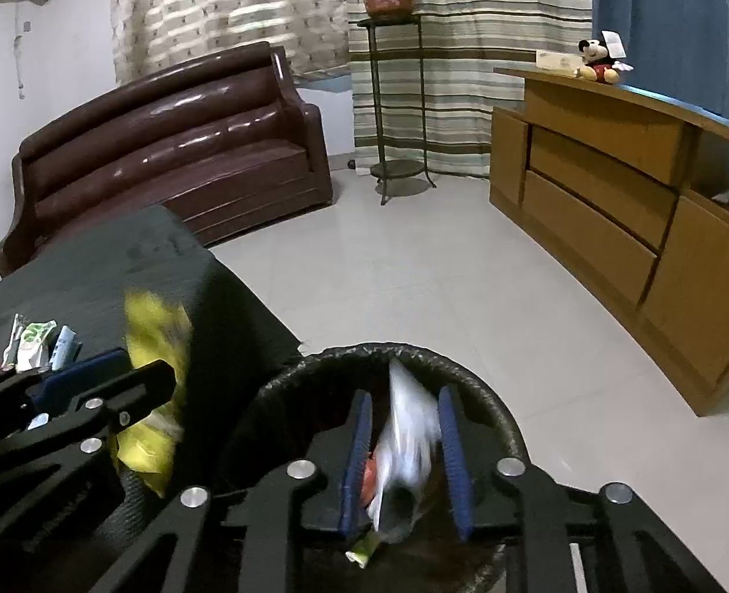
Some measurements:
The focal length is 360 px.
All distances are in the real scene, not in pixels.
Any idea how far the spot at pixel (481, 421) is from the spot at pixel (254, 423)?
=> 18.3 cm.
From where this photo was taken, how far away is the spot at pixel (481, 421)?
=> 23.5 cm.
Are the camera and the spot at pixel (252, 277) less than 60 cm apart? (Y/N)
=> N.
